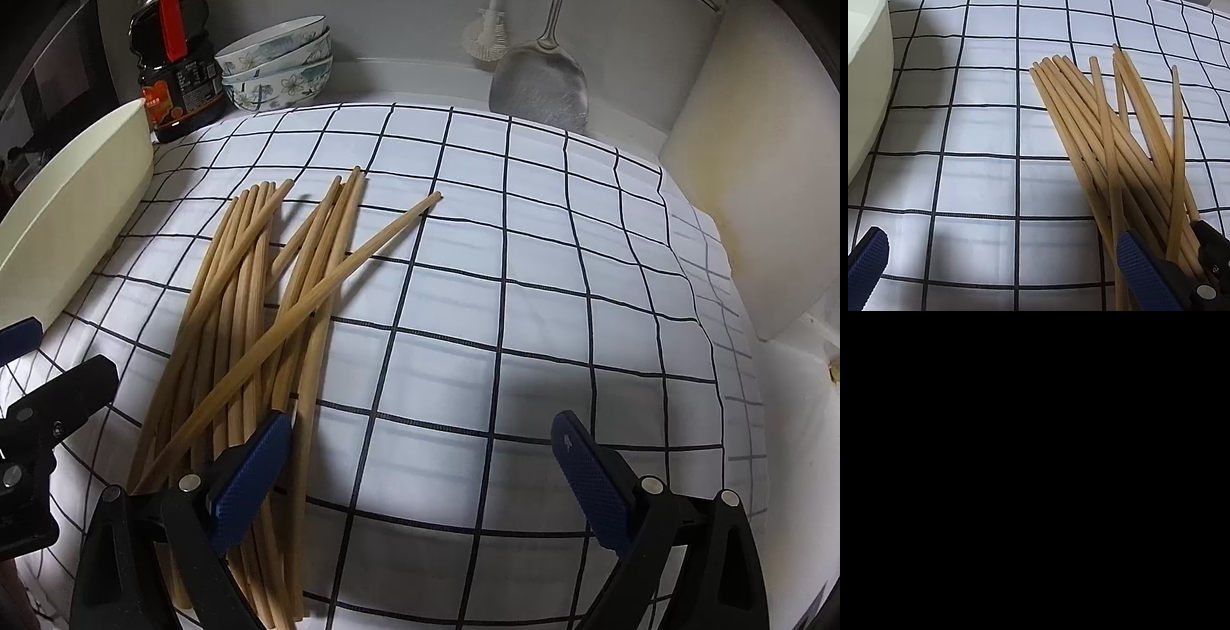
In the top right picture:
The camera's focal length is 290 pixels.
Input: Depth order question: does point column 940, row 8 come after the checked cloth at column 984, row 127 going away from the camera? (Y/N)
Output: Y
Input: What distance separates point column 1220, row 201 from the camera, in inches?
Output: around 7.0 in
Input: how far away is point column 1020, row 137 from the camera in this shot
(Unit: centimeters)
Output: around 18.5 cm
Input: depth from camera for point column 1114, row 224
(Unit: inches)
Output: around 6.0 in
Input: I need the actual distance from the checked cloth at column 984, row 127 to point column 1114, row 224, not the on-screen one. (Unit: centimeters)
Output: around 10.2 cm
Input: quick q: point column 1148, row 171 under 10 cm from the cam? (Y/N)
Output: N
